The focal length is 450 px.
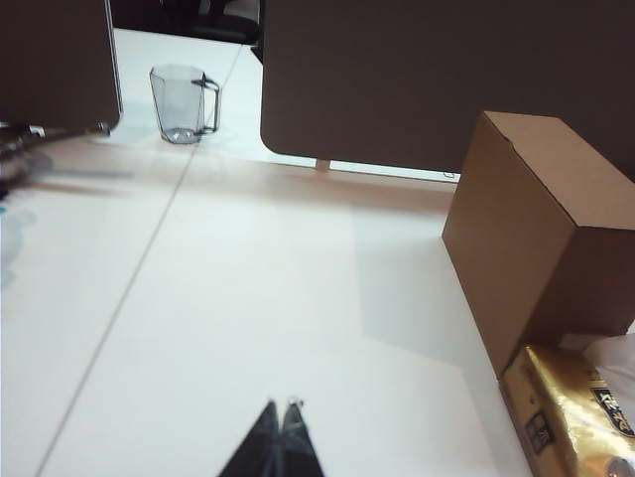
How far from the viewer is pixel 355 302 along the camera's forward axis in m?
0.48

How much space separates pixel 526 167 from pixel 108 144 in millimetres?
593

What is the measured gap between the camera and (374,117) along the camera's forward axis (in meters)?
0.66

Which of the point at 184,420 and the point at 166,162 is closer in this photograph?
the point at 184,420

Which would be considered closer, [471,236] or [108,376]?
[108,376]

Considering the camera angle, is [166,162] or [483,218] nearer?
[483,218]

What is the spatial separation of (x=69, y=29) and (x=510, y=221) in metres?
0.58

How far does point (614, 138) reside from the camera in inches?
26.71

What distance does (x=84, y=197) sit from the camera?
56.9cm

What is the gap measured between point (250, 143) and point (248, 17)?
9.664 ft

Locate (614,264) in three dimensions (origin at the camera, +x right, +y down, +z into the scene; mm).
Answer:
(215, 19, 338)

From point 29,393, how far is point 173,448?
0.403 ft

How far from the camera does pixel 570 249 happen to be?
33.1 centimetres

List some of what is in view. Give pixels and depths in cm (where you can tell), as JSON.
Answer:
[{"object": "gold tissue pack", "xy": [571, 416], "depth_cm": 32.6}, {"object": "clear glass mug", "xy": [184, 102]}, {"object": "upright brown cardboard box", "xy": [541, 238], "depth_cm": 36.3}]

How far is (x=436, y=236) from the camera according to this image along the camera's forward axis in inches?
23.92

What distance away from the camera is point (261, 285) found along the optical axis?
47.9 centimetres

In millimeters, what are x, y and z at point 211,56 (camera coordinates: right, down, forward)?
(-291, -468, 1152)

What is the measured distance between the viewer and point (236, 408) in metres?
0.36
